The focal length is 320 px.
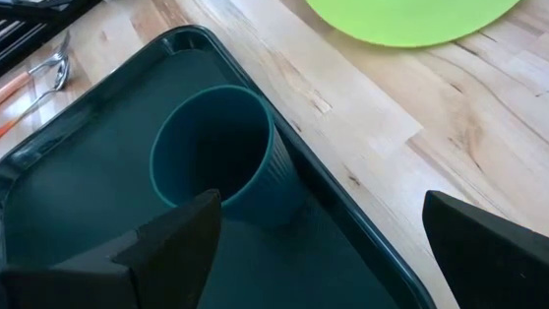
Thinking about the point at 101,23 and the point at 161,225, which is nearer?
the point at 161,225

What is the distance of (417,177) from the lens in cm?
24.7

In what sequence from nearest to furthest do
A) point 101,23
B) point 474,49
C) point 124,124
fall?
point 474,49 → point 124,124 → point 101,23

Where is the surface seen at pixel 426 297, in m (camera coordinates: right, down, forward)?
(0.095, 0.090, 0.195)

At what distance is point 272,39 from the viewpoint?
36.6cm

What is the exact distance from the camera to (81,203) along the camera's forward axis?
0.36m

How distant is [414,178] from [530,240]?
0.19 meters

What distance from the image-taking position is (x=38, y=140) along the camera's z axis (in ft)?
1.38

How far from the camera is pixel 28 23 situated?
542 millimetres

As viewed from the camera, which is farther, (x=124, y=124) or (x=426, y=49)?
(x=124, y=124)

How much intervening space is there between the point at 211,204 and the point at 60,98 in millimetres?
480

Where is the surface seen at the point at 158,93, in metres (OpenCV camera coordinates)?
(-0.139, -0.073, 0.396)

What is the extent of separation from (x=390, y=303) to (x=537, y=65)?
0.737ft

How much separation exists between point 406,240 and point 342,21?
0.754 ft

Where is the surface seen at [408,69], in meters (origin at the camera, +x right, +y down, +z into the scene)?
(0.124, -0.078, 0.288)

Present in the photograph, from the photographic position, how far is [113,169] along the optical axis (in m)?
0.37

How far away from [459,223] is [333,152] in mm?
199

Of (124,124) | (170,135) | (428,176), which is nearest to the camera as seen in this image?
(170,135)

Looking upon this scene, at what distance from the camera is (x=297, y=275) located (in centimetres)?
25.0

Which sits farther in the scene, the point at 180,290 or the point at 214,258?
the point at 214,258

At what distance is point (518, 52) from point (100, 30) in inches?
21.56

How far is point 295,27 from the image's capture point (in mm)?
361

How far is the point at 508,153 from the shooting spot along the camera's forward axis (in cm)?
23.1
